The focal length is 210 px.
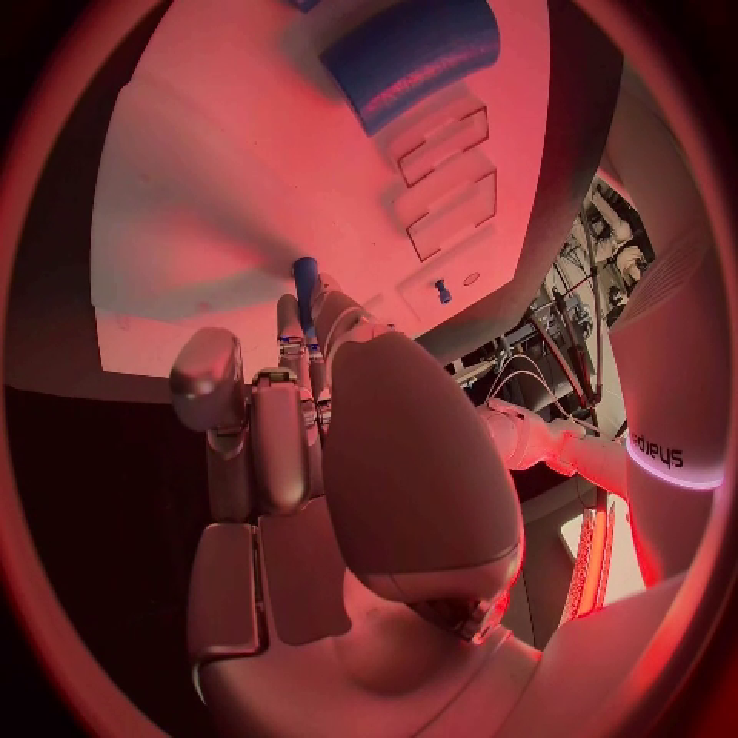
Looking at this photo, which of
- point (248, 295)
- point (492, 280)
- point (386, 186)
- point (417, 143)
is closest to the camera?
point (417, 143)

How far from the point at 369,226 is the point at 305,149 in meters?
0.063

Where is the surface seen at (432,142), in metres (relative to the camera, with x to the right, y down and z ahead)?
(0.036, -0.094, 0.079)

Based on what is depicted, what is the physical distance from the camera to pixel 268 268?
0.125m

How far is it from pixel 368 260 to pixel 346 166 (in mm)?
70

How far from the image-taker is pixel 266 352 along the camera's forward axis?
211 mm

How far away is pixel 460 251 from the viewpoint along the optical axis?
17.4 cm

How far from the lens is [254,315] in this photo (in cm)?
15.7

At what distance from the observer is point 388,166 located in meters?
0.094

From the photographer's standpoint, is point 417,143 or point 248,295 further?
point 248,295

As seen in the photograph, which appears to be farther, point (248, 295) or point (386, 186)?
point (248, 295)

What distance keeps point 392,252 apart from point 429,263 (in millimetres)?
45

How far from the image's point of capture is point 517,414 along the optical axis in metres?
0.352

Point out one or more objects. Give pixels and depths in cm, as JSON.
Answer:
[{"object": "small blue peg", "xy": [306, 286], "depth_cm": 12.5}]

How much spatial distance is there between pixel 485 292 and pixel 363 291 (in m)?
0.214

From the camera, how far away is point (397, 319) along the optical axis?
0.256 metres

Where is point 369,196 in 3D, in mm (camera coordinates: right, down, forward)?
(4, -82, 108)

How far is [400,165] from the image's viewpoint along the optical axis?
3.43 inches
